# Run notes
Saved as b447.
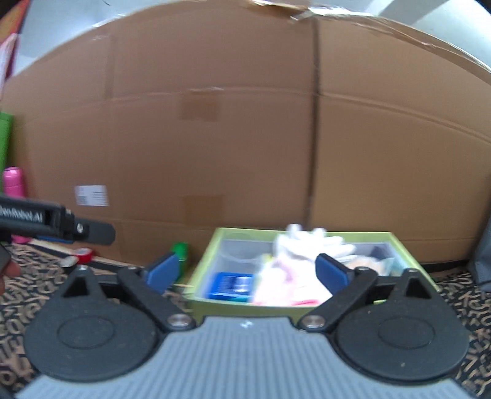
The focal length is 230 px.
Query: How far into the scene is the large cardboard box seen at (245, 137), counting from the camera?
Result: ~37.0 cm.
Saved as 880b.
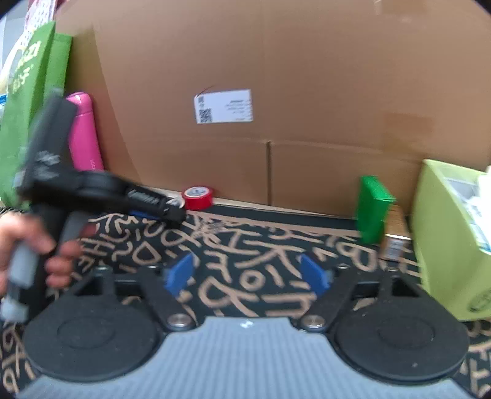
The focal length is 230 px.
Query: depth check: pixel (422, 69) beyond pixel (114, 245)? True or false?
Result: False.
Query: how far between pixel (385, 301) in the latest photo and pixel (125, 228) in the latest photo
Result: ~41.7 cm.
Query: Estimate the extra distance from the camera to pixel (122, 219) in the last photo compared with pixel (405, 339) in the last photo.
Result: ~35.9 cm.
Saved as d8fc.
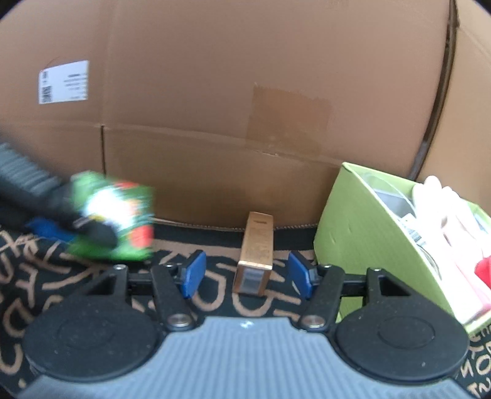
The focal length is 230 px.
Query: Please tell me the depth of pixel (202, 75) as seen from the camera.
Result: ~17.6 cm.
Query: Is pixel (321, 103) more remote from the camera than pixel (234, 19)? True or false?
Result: True.
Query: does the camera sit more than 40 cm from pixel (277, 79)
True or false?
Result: False.
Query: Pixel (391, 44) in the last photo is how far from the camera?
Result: ~16.3 cm.
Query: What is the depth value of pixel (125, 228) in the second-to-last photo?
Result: ~37.9 cm.
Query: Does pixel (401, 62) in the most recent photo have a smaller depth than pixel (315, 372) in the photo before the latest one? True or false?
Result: False.
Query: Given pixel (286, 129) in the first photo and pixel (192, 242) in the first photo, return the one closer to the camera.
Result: Pixel (286, 129) in the first photo.
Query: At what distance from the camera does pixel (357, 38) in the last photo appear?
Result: ~16.2 cm.
